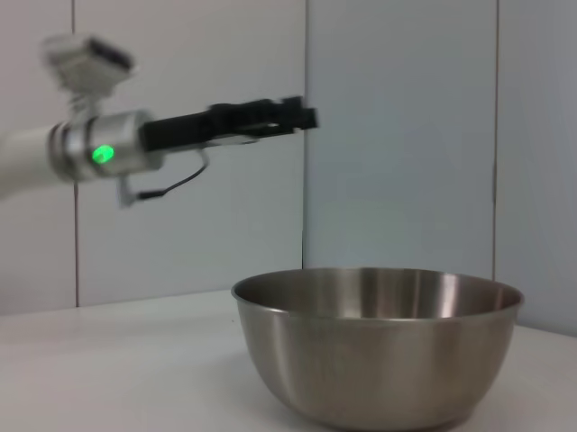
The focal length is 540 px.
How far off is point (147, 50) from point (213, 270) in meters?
0.361

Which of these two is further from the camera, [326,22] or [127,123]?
[326,22]

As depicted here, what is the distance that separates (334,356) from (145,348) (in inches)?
12.55

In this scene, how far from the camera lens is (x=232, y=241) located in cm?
92.7

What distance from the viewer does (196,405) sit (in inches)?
18.13

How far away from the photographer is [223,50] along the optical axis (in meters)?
0.888

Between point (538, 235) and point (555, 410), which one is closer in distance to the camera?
point (555, 410)

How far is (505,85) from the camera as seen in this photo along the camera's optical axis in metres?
0.710

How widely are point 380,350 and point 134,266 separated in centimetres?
57.4

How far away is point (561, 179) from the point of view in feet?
2.165

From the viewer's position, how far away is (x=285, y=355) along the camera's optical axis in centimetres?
38.1

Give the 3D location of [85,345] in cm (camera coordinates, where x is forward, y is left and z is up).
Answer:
(62.6, 23.8, -14.6)

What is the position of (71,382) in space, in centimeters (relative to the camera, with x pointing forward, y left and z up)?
(51.1, 20.7, -15.4)

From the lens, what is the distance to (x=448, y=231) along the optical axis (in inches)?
30.94

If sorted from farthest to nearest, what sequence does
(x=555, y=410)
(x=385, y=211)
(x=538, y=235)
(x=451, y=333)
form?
(x=385, y=211)
(x=538, y=235)
(x=555, y=410)
(x=451, y=333)

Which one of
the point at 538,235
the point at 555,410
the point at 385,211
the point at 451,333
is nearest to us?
the point at 451,333

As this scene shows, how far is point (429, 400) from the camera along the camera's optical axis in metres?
0.363

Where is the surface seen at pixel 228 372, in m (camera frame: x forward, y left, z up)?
(0.540, 0.065, -0.153)

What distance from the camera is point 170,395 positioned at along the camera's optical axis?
482 millimetres

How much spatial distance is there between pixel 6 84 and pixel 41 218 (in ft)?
0.606

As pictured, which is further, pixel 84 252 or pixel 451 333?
pixel 84 252

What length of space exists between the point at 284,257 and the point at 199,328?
0.318m

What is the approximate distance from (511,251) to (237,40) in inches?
21.10
